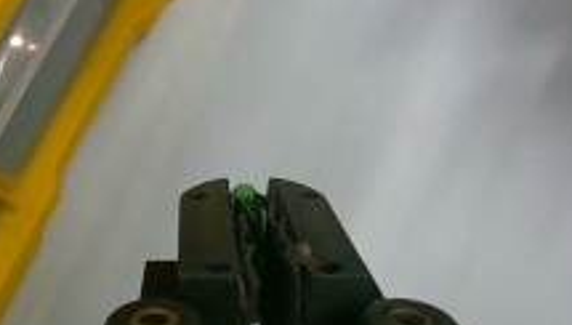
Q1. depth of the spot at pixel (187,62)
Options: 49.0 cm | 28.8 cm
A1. 28.8 cm

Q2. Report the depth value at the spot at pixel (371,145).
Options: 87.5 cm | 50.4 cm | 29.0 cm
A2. 29.0 cm

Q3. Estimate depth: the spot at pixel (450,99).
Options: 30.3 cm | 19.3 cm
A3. 30.3 cm

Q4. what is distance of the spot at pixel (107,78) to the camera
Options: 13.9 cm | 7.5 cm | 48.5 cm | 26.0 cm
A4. 26.0 cm

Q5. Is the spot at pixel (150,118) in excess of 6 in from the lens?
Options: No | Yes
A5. Yes

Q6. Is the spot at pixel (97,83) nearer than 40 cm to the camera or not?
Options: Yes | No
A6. Yes

